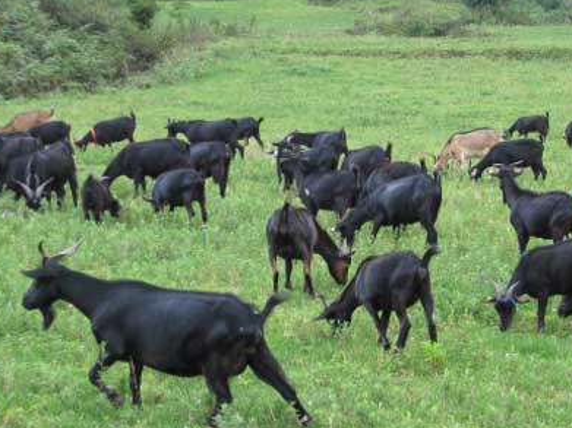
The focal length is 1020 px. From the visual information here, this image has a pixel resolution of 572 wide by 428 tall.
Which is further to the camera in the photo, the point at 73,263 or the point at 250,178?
the point at 250,178

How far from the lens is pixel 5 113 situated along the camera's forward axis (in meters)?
35.4

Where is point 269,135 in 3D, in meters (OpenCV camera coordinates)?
(-0.48, -2.38, 31.08)

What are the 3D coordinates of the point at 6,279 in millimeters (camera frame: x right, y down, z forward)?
(-3639, 865, 13643)

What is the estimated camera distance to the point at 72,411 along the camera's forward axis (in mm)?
9220

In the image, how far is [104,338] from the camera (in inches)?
375

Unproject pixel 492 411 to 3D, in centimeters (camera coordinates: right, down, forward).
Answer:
(189, 181, 924)

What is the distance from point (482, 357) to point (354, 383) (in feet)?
5.93

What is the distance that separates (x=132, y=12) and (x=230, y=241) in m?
39.0

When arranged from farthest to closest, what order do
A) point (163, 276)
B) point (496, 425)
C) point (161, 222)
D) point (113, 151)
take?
1. point (113, 151)
2. point (161, 222)
3. point (163, 276)
4. point (496, 425)

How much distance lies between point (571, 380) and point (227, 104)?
2797 cm

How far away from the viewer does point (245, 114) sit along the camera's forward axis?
35.4 m

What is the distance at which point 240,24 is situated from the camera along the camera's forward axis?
208 ft

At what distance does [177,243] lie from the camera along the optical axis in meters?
16.5

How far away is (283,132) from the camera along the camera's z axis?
104 ft

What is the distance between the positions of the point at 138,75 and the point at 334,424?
126 feet

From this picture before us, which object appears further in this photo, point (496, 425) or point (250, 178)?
point (250, 178)

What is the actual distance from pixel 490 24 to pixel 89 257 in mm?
56171

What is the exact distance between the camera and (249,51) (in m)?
49.6

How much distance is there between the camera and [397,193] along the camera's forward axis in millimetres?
16729

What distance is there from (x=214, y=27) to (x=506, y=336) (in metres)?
49.1

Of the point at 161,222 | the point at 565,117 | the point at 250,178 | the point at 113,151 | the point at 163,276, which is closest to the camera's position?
the point at 163,276

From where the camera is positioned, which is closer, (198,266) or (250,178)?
(198,266)
